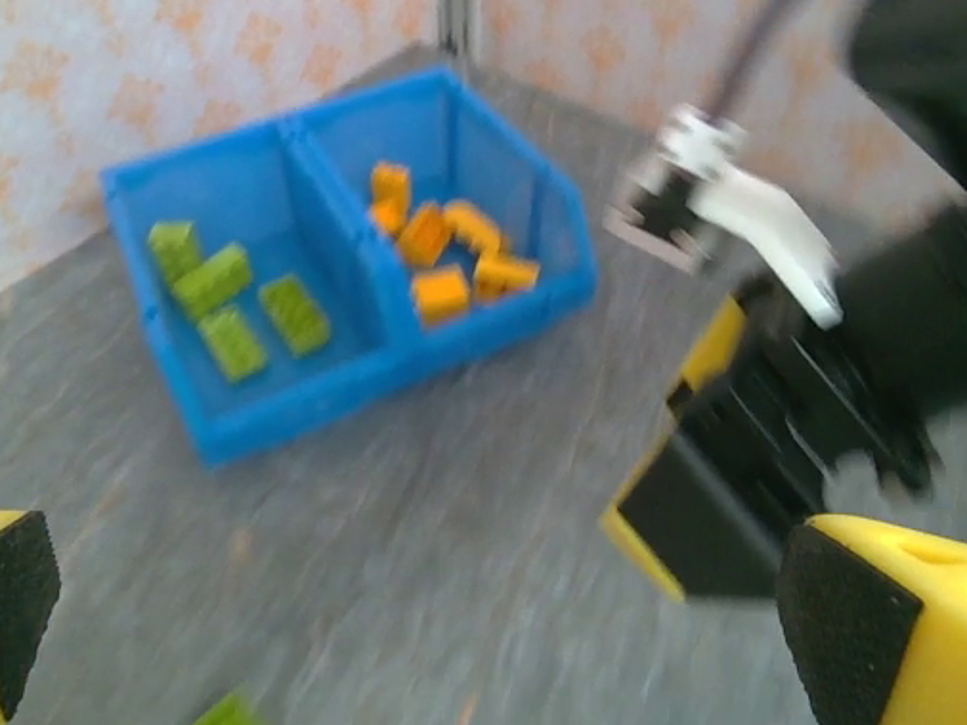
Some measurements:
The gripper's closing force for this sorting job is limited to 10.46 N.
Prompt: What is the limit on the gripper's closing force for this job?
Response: The closing force is limited to 10.46 N.

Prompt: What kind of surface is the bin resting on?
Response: It rests on a grey, streaky surface.

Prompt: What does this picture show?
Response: A blue divided bin holds green blocks on one side and orange blocks on the other, with a black and yellow robotic gripper nearby.

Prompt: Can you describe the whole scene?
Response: A blue bin with two compartments sits on a grey surface, with green blocks in the left compartment and orange blocks in the right one. A black and yellow gripper device reaches in from the right, and another green object is partly visible at the bottom edge. Pale walls with an orange floral pattern meet at a corner in the background.

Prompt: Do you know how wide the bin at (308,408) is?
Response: 30.7 centimetres

